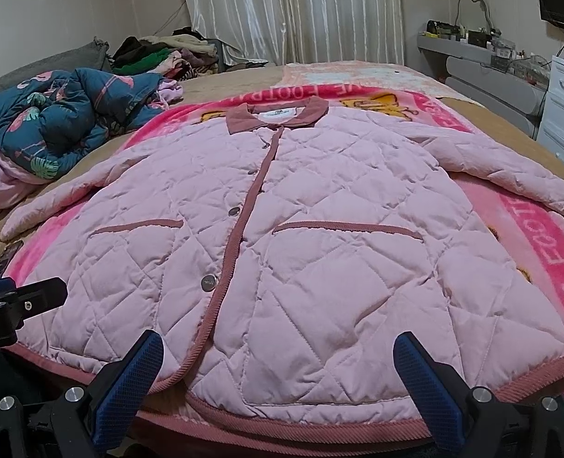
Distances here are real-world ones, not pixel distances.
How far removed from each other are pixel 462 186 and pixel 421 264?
224 mm

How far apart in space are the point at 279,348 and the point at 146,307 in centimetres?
12.7

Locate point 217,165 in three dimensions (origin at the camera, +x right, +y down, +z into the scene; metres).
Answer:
(-0.100, -0.100, 0.428)

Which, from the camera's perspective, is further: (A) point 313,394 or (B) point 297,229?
(B) point 297,229

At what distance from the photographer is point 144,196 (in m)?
0.375

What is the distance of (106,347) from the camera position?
7.80 inches

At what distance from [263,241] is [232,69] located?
8.837 feet

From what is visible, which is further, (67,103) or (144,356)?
(67,103)

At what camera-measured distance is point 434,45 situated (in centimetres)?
197.3

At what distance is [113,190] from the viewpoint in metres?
0.403

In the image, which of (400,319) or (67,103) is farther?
(67,103)

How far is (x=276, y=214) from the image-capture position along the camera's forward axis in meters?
0.291

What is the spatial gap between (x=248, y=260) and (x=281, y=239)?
35 millimetres

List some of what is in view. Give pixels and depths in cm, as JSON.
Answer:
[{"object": "pink quilted jacket", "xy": [308, 248], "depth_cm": 23.7}]

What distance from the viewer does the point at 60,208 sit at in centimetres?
47.2

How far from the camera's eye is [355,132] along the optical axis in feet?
1.545

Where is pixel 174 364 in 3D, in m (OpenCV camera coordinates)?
(-0.080, 0.100, 0.182)

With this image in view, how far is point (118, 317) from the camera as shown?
213 mm
